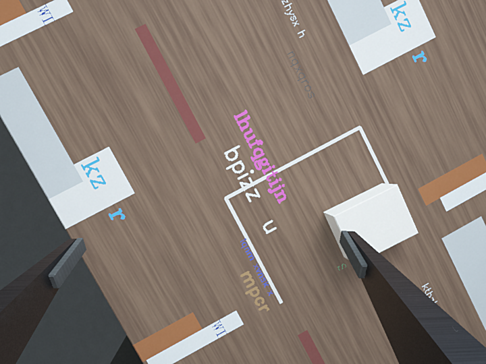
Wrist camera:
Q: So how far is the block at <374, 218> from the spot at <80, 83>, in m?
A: 0.310 metres
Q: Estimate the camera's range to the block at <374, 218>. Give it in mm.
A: 273 millimetres
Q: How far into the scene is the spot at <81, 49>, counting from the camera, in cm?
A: 27.3 centimetres
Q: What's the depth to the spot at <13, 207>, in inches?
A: 38.2 inches
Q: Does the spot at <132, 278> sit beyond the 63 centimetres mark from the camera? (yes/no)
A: no
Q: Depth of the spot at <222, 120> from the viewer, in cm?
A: 28.6 centimetres
